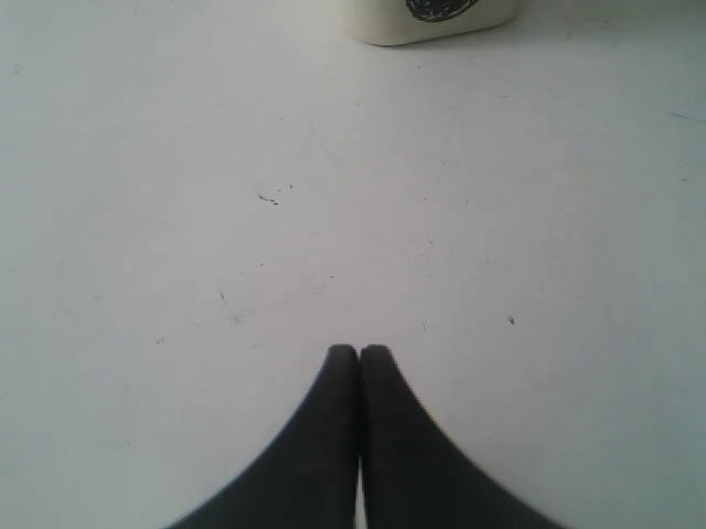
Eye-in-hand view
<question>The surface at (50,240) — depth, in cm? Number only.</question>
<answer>32.5</answer>
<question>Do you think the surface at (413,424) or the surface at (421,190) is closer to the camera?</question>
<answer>surface at (413,424)</answer>
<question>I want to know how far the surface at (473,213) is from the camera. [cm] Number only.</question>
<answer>32.5</answer>
